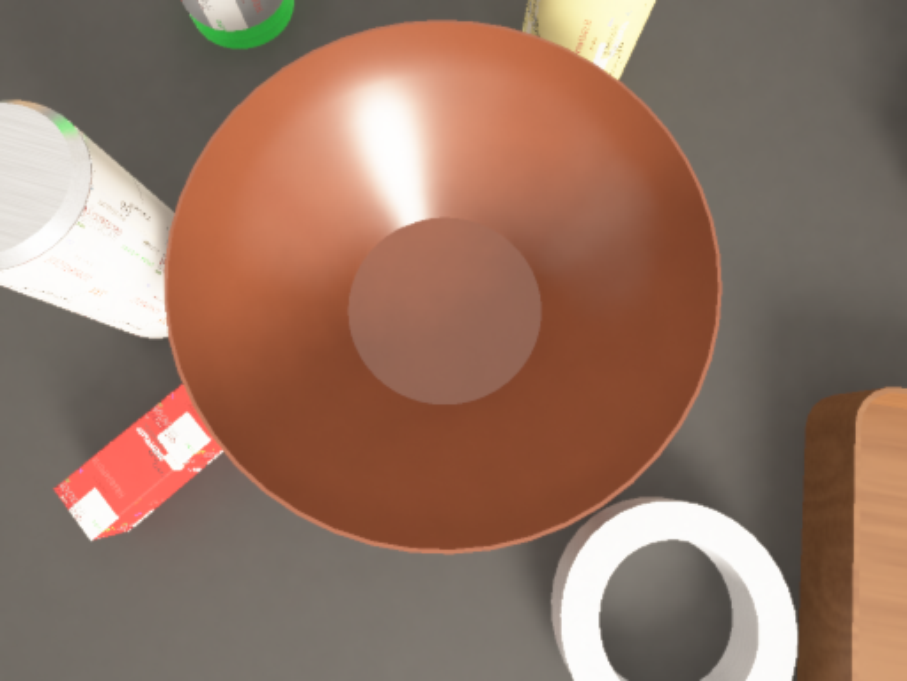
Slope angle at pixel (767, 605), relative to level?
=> 0°
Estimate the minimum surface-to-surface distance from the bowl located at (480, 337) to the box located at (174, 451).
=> 0.030 m
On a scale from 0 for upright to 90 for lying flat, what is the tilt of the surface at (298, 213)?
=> 42°
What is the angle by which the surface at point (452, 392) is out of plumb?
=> 90°
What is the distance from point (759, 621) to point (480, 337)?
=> 0.192 m
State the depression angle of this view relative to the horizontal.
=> 79°
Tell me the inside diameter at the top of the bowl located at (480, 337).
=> 0.230 m
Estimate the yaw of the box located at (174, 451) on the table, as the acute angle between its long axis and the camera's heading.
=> 44°
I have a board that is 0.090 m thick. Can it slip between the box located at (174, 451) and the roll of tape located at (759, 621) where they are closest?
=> Yes
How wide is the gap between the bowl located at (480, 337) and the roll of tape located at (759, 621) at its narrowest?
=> 0.046 m
